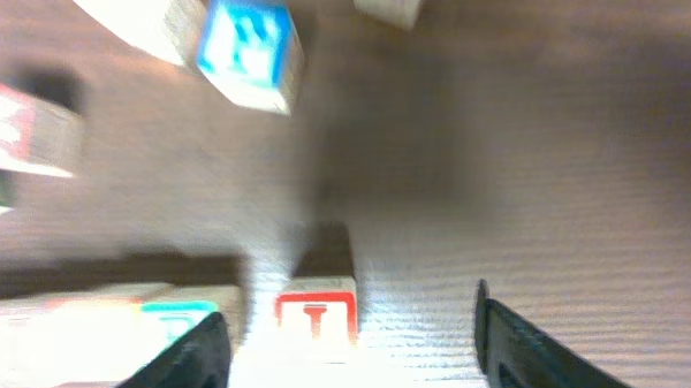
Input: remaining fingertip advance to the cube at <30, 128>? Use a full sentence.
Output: Looking down the gripper's axis, the fingertips are behind the cube at <30, 128> by 73 mm.
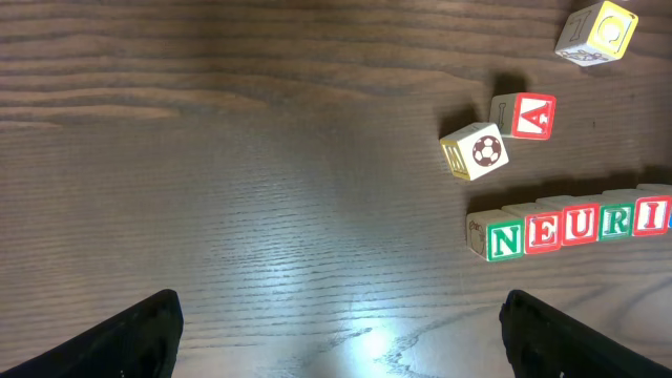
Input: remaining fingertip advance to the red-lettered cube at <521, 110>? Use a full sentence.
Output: Looking down the gripper's axis, the fingertips are behind the red-lettered cube at <521, 110> by 160 mm.
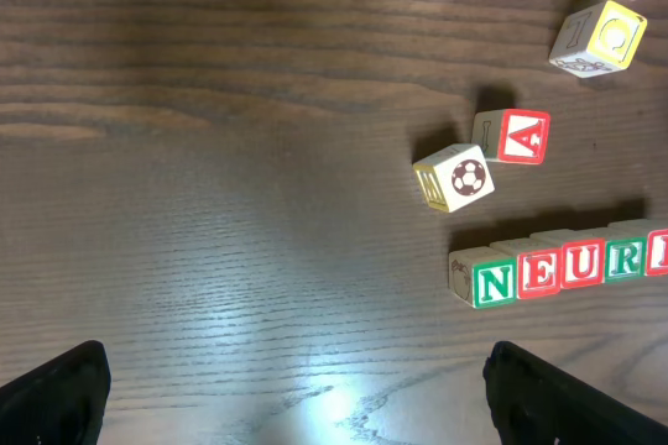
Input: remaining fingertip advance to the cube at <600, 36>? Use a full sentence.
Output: Looking down the gripper's axis, the fingertips are behind the cube at <600, 36> by 181 mm.
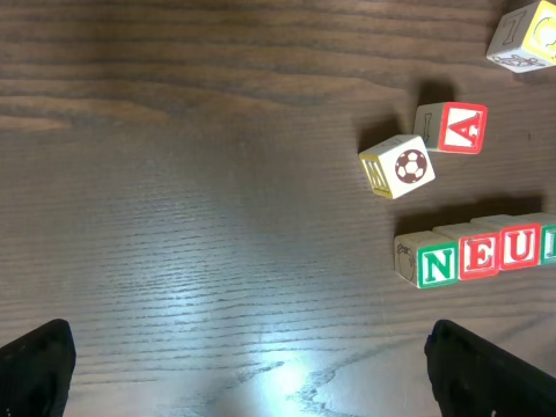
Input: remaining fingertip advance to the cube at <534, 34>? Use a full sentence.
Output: Looking down the gripper's axis, the fingertips are behind the cube at <534, 34> by 180 mm.
